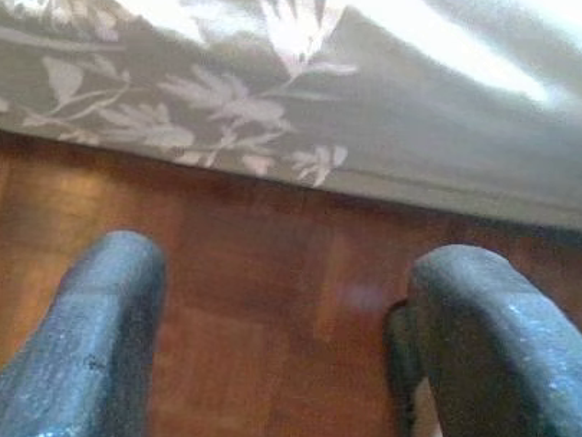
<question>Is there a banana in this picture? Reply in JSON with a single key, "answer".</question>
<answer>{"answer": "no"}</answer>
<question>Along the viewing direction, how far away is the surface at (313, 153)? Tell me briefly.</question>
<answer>The depth of the surface at (313, 153) is 43.2 cm.</answer>
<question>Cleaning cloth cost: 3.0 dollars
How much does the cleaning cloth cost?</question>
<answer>The cleaning cloth costs 3.0 dollars.</answer>
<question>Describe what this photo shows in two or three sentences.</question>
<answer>The camera looks down past two dark gripper fingers at a reddish-brown wooden floor. Along the top is a shiny, pale grey-beige fabric with a light leaf pattern, lit brightly in places. A dark object is partly hidden behind the finger on the right.</answer>
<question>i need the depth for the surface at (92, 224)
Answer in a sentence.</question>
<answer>From where the picture was taken, the surface at (92, 224) is about 67.3 cm away.</answer>
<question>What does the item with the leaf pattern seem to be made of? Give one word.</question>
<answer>Fabric</answer>
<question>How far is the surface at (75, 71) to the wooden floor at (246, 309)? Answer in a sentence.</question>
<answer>The Euclidean distance from the surface at (75, 71) to the wooden floor at (246, 309) measures 38.4 cm.</answer>
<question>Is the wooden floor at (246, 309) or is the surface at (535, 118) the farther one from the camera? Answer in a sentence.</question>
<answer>Of the wooden floor at (246, 309) and the surface at (535, 118), the one sitting further away is the wooden floor at (246, 309).</answer>
